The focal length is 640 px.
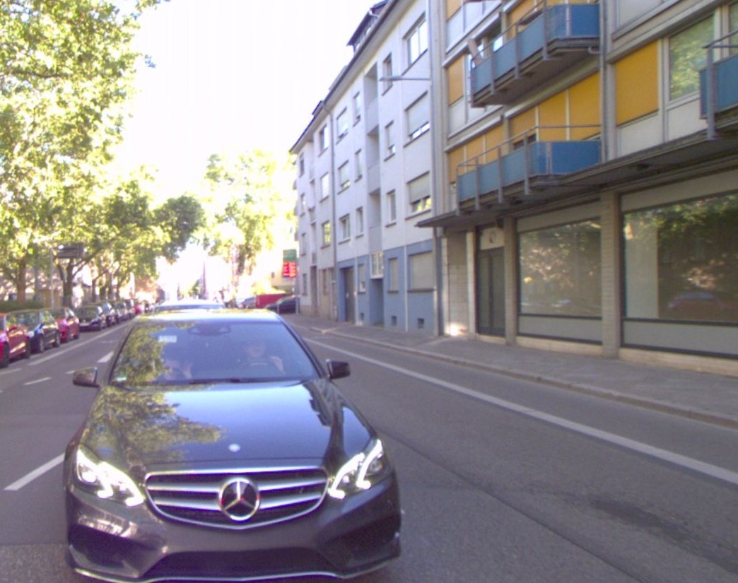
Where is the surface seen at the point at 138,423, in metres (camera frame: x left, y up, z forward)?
(1.47, -0.85, 3.86)

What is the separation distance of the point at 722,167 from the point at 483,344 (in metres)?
9.03

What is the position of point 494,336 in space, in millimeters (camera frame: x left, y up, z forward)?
(-3128, -1269, 20011)

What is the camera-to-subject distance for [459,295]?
2265cm

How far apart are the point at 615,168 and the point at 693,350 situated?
3.42 metres

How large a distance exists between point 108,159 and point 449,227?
17.9m

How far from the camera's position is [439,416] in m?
9.69

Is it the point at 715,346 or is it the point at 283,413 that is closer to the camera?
the point at 283,413

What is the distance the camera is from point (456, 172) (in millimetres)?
22200

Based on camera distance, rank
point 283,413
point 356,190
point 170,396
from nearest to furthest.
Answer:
point 283,413 < point 170,396 < point 356,190

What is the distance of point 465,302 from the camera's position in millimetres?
22699

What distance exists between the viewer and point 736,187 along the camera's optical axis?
12.4m

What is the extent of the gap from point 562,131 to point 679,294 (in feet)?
23.6

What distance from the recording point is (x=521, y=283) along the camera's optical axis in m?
18.6

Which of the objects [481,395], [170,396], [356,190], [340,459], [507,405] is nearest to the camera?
[340,459]

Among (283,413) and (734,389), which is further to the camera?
(734,389)

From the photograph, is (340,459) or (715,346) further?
(715,346)

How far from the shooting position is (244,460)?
3235 mm

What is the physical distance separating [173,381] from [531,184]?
450 inches

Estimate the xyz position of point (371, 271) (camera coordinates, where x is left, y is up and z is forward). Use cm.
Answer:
(30, 95, 3140)

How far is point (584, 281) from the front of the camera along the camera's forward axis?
19226 millimetres

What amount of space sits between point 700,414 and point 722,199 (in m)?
4.24

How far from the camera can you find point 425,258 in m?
25.0
